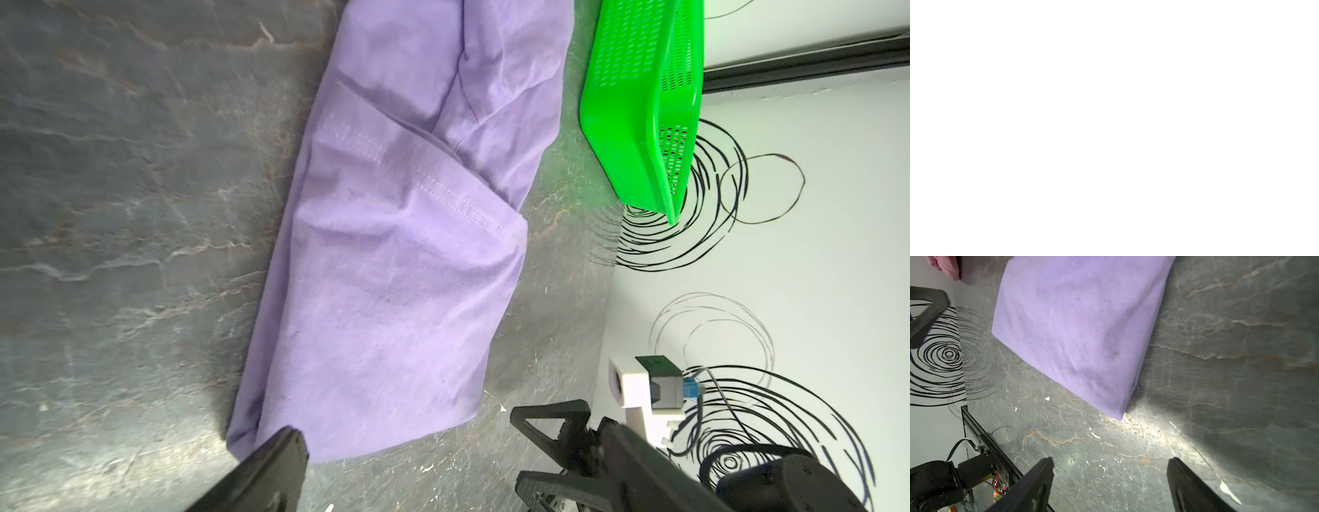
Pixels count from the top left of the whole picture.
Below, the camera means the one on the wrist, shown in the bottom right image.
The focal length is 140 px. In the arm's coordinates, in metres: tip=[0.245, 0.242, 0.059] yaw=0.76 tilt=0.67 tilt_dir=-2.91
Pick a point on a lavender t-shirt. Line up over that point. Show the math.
Lavender t-shirt: at (1078, 322)
Going straight down, the gripper lands at: (1141, 434)
Offset right in the image ≈ -0.048 m
Offset up in the image ≈ 0.095 m
Image right, in the arm's axes = (cos(yaw), sin(yaw)) = (cos(0.76), sin(0.76)) = (0.725, 0.689)
Image up, in the arm's axes = (-sin(yaw), cos(yaw)) = (-0.689, 0.725)
Move = offset right × image right + offset up × image up = -0.048 × (0.725, 0.689) + 0.095 × (-0.689, 0.725) = (-0.100, 0.036) m
Target = tip + move = (0.245, 0.242) + (-0.100, 0.036) = (0.145, 0.278) m
Length of the move = √((-0.100)² + 0.036²) = 0.106 m
Lined up before the move (within 0.02 m)? 0.106 ≥ 0.02, so no
